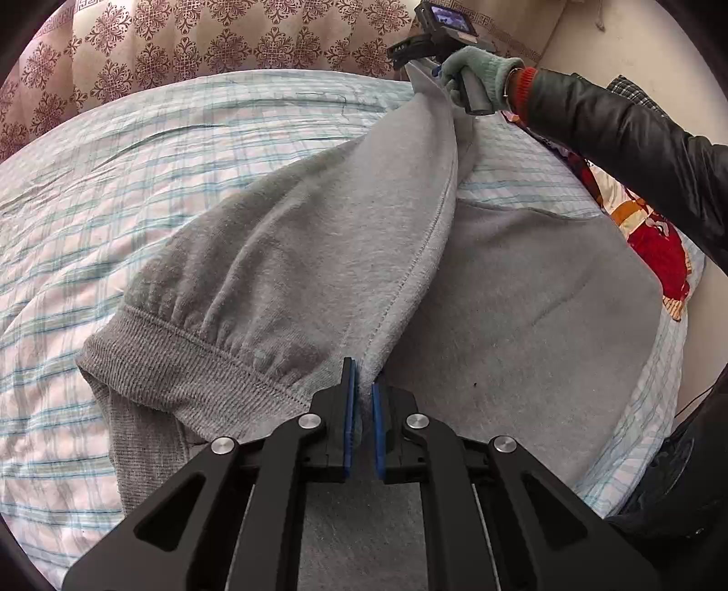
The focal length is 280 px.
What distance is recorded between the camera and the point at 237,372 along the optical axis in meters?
0.118

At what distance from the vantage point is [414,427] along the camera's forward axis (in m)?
0.072

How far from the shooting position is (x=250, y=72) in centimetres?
33.4

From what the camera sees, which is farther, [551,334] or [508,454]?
[551,334]

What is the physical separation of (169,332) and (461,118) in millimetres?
476

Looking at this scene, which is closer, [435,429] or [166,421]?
[435,429]

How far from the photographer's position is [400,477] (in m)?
0.063

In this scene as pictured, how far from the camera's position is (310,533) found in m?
0.095

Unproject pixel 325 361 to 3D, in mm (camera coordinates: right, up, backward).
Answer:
(-17, -30, -132)

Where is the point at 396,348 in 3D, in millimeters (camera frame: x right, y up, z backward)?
(21, -30, -164)

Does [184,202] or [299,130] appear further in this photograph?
[299,130]

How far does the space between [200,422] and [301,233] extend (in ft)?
0.386

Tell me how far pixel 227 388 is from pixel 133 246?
142mm

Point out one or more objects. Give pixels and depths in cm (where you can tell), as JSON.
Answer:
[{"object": "ribbed cuff", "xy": [191, 364], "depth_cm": 11.2}, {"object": "bed sheet", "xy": [137, 150]}]

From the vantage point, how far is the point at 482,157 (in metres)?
0.361

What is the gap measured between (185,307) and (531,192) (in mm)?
439

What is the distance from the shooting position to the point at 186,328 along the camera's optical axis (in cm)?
11.5

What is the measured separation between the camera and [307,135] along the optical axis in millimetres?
280
